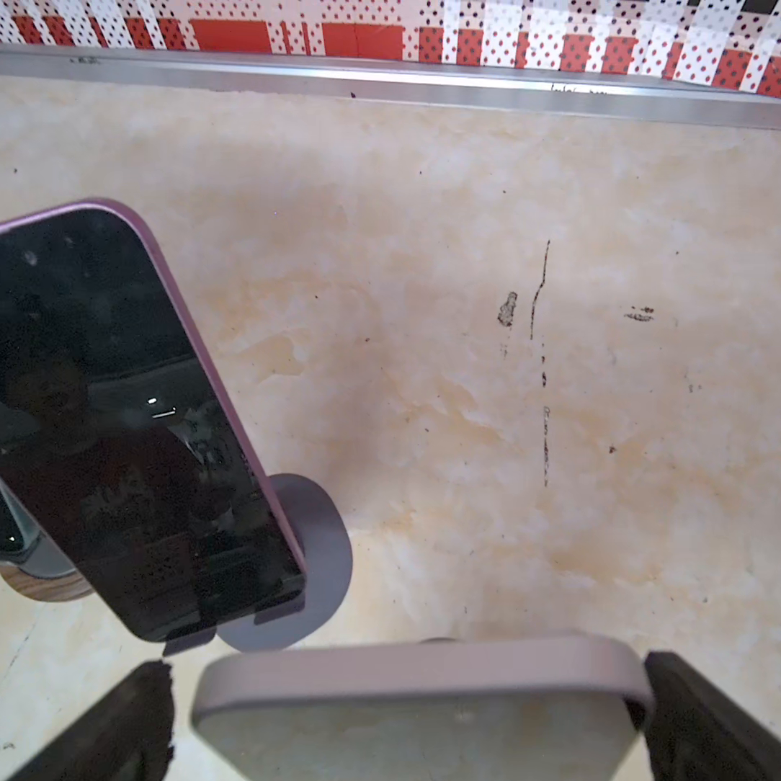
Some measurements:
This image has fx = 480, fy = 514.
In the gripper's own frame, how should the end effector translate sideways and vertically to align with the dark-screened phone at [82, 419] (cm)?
9.5 cm to the left; 2.6 cm up
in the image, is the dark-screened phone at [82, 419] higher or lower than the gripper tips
higher
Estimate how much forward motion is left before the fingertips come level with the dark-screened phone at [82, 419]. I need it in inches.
2.5 in
